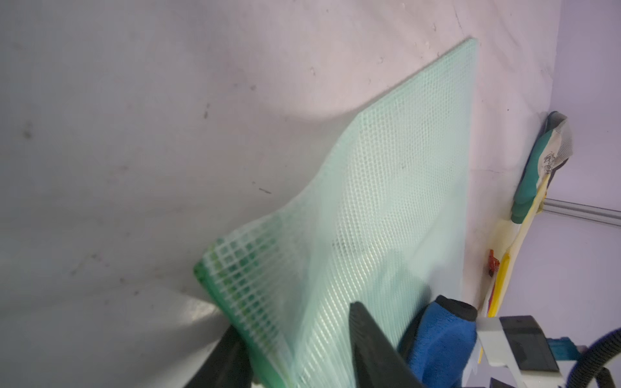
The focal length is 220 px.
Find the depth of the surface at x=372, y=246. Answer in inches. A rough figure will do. 5 in
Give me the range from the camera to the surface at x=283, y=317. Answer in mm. 85 mm
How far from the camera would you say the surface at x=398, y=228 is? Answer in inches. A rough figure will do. 5 in
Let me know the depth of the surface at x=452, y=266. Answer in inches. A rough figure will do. 8 in
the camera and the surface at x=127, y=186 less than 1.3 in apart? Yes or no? no
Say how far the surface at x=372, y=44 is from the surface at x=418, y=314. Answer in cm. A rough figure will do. 20 cm
